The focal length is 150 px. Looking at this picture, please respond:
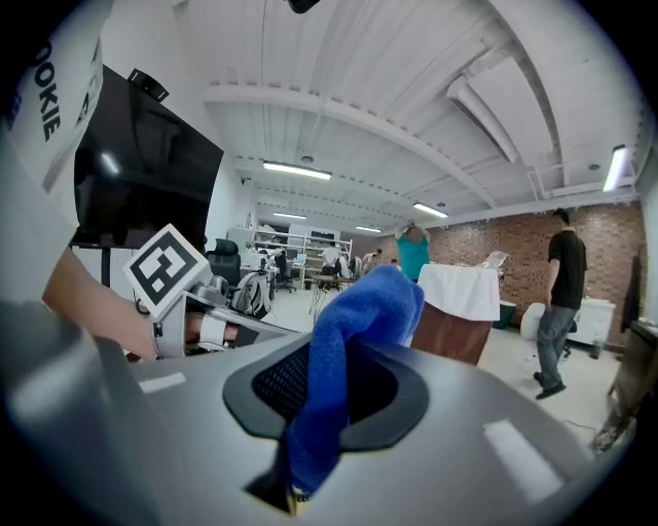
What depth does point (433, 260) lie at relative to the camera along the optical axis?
14.739 ft

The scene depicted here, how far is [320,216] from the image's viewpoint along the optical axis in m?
4.81

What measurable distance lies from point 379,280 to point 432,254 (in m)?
5.56

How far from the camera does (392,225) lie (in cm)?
521.1

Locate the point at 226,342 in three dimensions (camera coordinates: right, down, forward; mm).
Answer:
(-91, 73, 111)

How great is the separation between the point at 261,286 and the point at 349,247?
12.433 ft

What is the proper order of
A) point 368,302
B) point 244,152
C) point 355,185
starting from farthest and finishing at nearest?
point 355,185 > point 244,152 > point 368,302

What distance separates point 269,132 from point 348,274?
107.52 inches

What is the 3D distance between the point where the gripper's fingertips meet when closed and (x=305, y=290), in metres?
4.68

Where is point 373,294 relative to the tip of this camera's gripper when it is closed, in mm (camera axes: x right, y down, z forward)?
(33, -32, -17)

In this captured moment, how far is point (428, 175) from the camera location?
2.62 m

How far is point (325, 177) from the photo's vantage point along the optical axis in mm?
2543

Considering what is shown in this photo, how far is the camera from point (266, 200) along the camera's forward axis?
4358 millimetres

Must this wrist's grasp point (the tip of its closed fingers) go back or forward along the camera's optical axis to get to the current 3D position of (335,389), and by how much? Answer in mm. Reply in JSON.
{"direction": "back", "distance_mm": 34}

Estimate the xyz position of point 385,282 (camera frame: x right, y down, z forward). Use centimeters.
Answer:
(3.5, 1.5, 9.6)

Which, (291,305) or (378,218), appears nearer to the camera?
(291,305)

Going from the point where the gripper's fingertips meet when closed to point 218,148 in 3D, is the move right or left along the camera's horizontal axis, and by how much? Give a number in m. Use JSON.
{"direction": "left", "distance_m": 0.745}

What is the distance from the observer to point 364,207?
4.83 meters

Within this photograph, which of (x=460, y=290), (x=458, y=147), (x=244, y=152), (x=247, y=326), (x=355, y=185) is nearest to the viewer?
(x=247, y=326)

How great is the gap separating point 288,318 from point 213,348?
2.52 m

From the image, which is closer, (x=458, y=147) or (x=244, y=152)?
(x=458, y=147)

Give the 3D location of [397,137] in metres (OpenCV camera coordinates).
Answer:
(0.897, -1.633, 1.672)

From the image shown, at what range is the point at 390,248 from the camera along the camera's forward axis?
5.45 metres

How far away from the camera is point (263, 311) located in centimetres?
152.4

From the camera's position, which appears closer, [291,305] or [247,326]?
[247,326]

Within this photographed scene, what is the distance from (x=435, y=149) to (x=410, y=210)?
2.75 metres

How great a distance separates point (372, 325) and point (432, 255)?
555.9 centimetres
